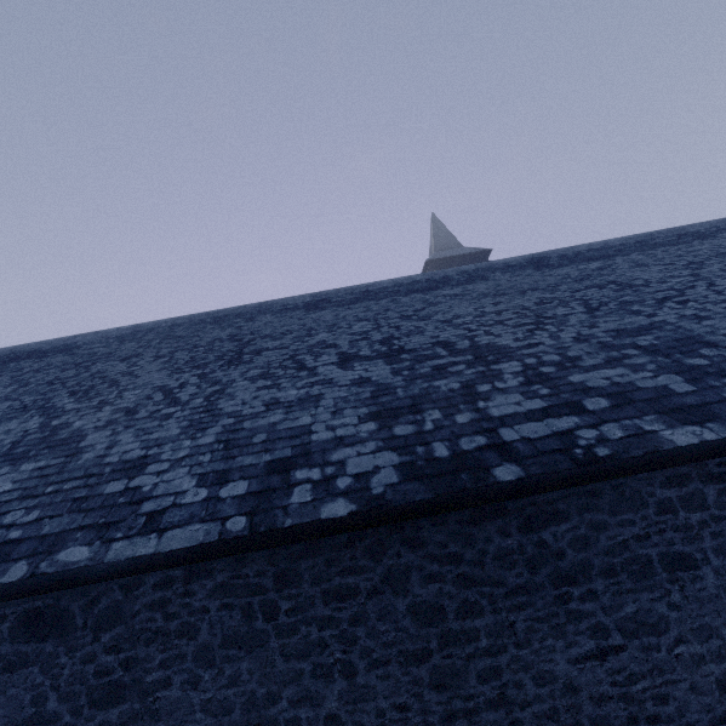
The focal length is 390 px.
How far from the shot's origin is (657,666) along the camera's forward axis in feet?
13.3

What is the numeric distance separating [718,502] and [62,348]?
14.7 m

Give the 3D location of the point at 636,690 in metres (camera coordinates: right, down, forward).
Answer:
(2.81, 3.36, 3.99)

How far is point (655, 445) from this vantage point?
15.1ft

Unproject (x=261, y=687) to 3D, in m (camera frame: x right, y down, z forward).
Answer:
(-1.07, 3.40, 3.98)

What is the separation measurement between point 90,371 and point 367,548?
842 cm

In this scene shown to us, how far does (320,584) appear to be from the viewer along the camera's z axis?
167 inches

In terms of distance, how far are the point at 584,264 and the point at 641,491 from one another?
9.11 m

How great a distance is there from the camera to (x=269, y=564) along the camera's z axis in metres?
4.31

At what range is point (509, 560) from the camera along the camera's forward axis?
14.2 feet

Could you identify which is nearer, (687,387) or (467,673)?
(467,673)

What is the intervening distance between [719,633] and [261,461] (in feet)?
18.1

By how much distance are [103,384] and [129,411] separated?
1845 millimetres

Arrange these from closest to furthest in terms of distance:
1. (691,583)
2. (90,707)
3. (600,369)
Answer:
1. (90,707)
2. (691,583)
3. (600,369)

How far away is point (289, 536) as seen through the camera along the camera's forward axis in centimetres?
422

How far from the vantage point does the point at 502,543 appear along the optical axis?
4.38 metres

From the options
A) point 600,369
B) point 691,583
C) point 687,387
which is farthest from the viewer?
point 600,369

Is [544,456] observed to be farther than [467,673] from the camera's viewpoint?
Yes

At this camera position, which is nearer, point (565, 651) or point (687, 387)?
point (565, 651)

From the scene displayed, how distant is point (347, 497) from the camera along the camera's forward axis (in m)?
4.54

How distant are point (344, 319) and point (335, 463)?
18.8 feet

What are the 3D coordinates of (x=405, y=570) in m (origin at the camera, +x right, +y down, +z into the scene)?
(0.47, 2.31, 4.30)

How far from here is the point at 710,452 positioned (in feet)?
14.7
